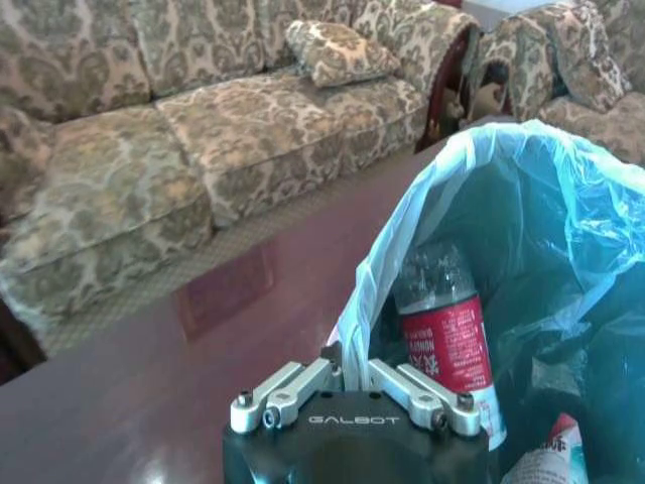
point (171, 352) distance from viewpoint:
0.6 metres.
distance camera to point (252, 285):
0.7 metres.
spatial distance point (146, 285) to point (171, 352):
0.5 metres.
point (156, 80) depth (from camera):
1.3 metres.
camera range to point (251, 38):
1.5 metres.
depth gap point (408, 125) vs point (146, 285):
0.5 metres.
